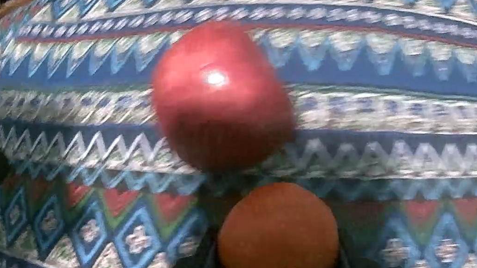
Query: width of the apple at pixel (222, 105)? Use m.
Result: 0.053 m
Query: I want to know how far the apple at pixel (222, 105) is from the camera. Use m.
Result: 0.107 m
